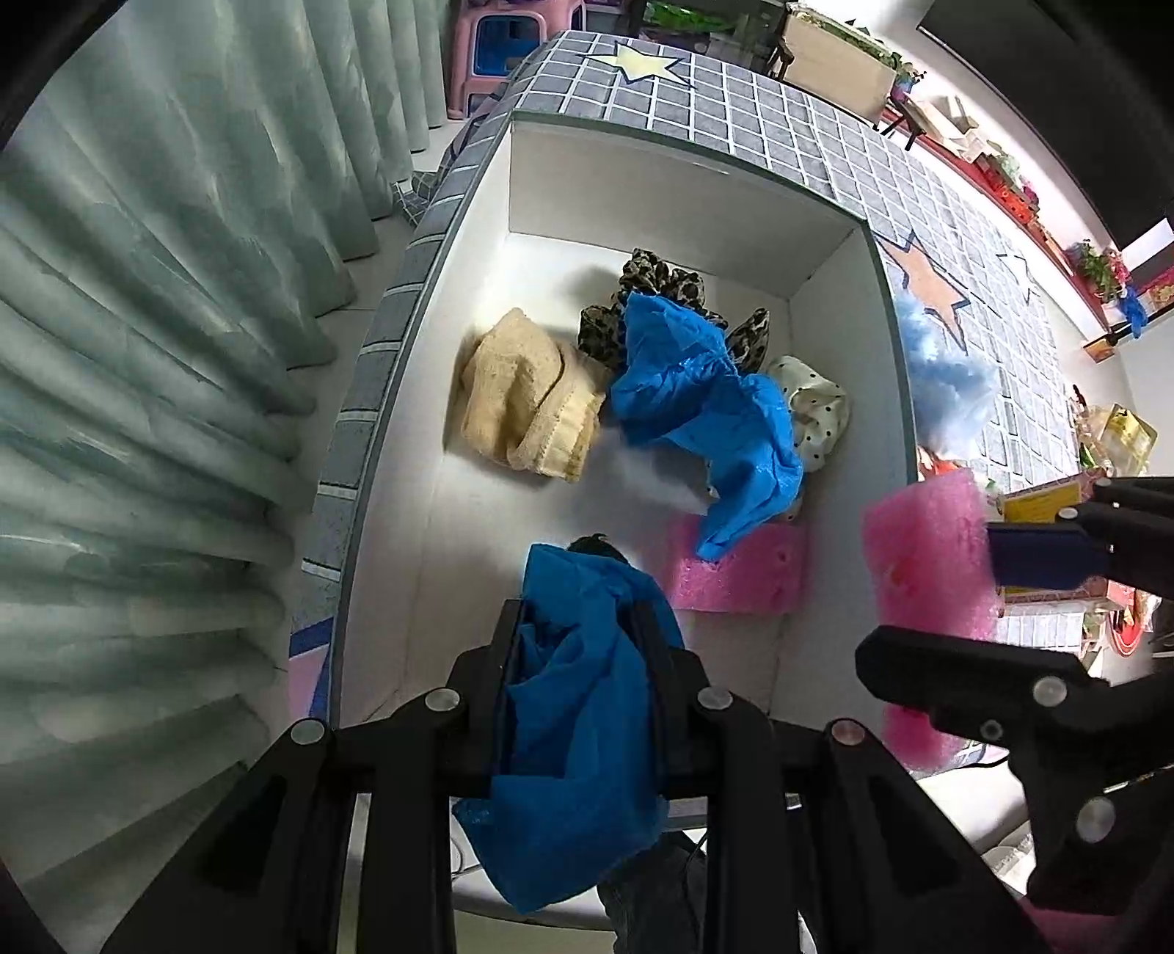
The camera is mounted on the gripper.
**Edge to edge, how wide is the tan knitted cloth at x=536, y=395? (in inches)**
2.6

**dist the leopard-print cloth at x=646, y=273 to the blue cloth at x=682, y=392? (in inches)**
2.8

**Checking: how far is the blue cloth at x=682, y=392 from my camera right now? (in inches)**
7.9

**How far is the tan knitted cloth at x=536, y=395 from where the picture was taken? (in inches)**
7.6

